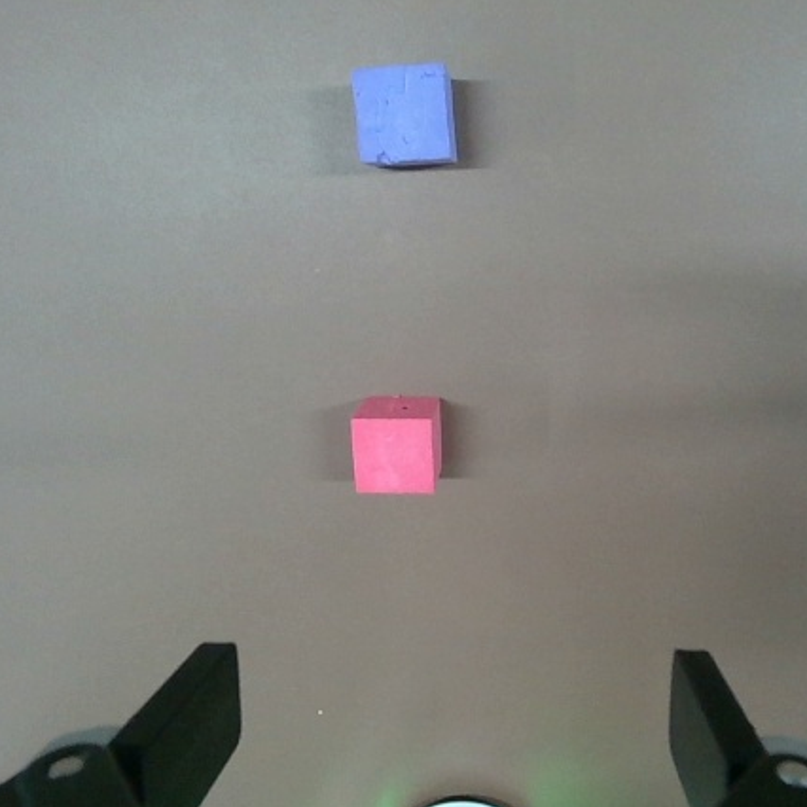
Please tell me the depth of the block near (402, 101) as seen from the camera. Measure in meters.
~0.477m
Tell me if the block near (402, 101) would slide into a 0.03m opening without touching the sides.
no
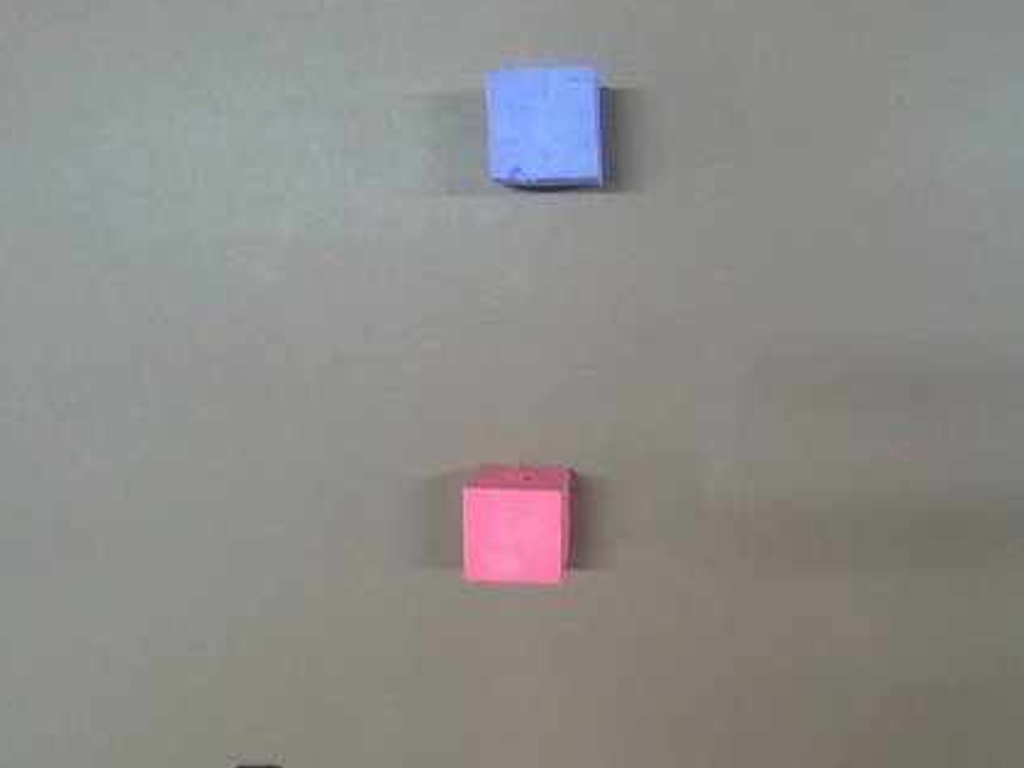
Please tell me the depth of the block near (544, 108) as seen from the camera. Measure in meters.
~0.517m
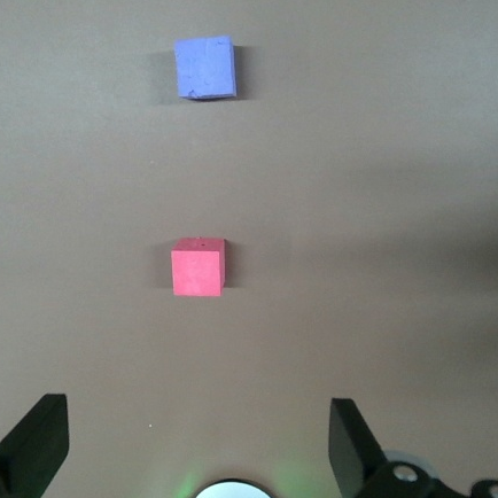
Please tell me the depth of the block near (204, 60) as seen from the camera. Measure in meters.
~0.479m
